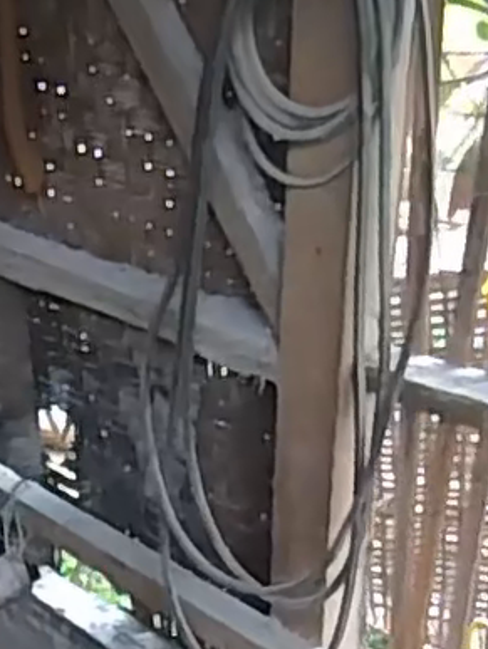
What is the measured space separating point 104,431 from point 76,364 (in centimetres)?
11.1

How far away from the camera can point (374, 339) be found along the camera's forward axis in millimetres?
983

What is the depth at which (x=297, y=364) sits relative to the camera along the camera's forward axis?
1.12 meters

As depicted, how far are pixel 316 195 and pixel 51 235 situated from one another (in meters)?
0.57

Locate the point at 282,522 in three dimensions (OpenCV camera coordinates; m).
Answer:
(0.047, 0.240, 1.190)

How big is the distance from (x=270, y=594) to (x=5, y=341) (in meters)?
0.63

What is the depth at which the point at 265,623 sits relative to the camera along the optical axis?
124.4 cm

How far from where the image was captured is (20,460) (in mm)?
1637

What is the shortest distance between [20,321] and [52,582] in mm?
462

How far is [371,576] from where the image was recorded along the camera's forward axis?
47.91 inches

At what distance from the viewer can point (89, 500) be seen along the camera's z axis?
1.56 metres

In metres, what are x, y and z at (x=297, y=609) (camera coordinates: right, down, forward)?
(0.065, 0.345, 1.180)

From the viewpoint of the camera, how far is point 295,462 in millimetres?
1160

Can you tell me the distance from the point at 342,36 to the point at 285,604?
0.65m

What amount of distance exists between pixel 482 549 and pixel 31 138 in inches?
32.06

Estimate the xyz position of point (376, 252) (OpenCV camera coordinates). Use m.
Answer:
(0.124, -0.066, 0.953)

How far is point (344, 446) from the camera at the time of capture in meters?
1.10

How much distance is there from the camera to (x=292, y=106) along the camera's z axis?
992 mm
